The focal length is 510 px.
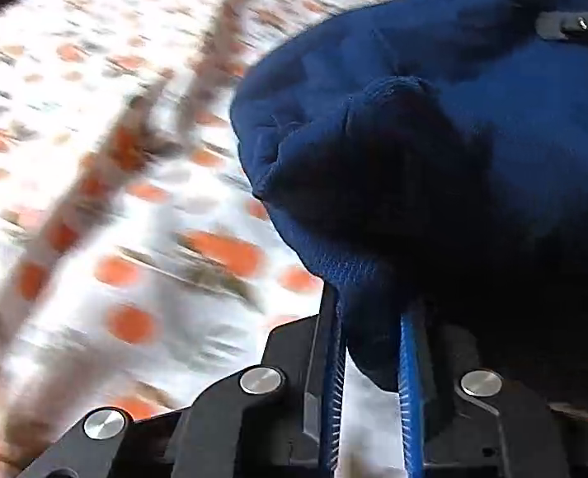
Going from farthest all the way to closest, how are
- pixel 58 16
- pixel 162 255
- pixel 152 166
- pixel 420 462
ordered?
1. pixel 58 16
2. pixel 152 166
3. pixel 162 255
4. pixel 420 462

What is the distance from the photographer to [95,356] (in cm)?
20.5

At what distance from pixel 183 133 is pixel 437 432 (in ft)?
1.10

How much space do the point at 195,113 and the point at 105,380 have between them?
253 mm

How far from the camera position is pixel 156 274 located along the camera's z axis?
252 mm

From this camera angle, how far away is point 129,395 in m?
0.20

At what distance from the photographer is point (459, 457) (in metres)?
0.07

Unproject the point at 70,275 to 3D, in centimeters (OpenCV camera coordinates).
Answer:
(-11.1, 2.1, 23.6)

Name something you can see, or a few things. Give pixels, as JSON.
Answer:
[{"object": "folded navy garment", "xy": [500, 162]}]

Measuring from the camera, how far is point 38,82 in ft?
1.35

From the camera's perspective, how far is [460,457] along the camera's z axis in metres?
0.07

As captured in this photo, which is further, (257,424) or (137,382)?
(137,382)

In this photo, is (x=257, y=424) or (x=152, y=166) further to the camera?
(x=152, y=166)

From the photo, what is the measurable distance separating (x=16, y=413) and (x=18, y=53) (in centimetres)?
40.8

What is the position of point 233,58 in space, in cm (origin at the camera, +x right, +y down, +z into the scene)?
(-6.3, -17.6, 48.1)

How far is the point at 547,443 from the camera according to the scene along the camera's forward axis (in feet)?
0.20

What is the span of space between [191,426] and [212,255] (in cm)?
21.0

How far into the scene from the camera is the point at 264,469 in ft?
0.23
